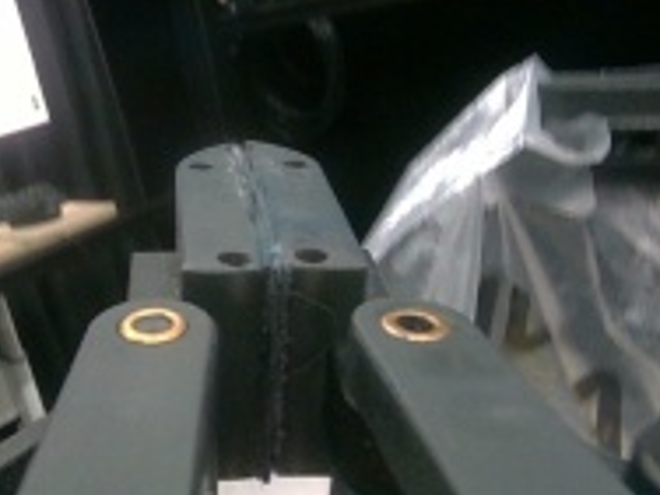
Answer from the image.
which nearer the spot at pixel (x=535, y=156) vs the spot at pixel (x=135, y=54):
The spot at pixel (x=535, y=156)
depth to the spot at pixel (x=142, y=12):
62.5 in
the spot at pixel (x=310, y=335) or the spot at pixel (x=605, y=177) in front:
The spot at pixel (x=310, y=335)
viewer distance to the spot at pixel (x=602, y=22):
42.6 in
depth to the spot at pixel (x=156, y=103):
65.0 in
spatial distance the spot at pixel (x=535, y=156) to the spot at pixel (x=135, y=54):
61.3 in
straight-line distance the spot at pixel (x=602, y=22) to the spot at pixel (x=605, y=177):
38.1 in
